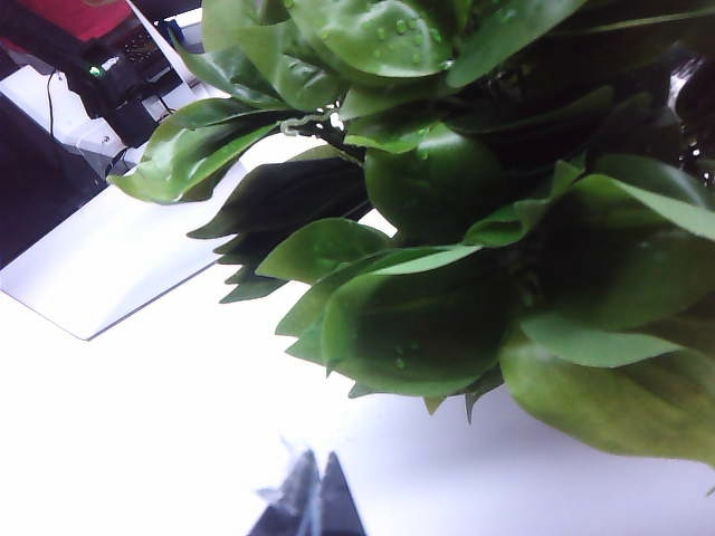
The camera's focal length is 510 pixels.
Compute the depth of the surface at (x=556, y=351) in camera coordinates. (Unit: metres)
Around 0.137 m.
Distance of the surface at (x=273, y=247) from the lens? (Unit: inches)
It's 8.6 in away.
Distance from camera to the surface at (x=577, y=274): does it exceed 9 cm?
yep
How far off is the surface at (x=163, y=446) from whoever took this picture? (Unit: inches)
The camera is 15.0 in from the surface at (x=163, y=446).
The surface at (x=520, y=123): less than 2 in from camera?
nope
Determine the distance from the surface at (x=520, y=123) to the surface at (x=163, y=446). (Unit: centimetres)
My estimate is 35.4 cm.
